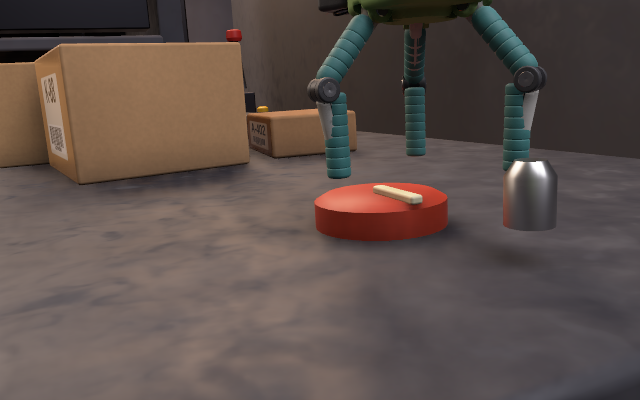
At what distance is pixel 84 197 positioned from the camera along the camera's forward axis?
22.54 inches

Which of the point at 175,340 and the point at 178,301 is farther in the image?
the point at 178,301

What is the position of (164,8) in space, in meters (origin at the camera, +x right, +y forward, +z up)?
(-0.381, 1.376, 0.469)

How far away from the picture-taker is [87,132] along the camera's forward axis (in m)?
0.65

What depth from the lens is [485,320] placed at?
22.7 cm

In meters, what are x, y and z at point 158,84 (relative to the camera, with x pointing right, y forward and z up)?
(-0.196, 0.684, 0.140)

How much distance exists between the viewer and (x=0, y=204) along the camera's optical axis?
1.837ft

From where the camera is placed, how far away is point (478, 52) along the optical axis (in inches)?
44.04

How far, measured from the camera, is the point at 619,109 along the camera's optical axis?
0.85m

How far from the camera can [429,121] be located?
1.30 metres

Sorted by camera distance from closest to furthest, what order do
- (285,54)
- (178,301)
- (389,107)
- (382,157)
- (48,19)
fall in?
1. (178,301)
2. (382,157)
3. (48,19)
4. (389,107)
5. (285,54)

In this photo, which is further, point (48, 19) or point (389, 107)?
point (389, 107)

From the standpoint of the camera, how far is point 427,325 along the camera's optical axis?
8.89 inches

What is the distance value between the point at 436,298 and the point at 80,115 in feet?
1.73

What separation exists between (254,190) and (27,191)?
0.28 m

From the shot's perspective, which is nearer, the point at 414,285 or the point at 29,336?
the point at 29,336

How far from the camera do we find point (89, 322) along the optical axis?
0.25 meters

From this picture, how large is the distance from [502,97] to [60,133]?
77.6 centimetres

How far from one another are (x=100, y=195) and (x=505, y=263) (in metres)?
0.43

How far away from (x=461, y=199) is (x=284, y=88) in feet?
5.71

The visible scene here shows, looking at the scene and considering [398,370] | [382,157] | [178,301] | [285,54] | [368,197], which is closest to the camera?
[398,370]

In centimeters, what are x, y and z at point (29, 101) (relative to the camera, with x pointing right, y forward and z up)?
(-45.5, 88.0, 15.4)

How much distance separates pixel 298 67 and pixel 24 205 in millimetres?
1521
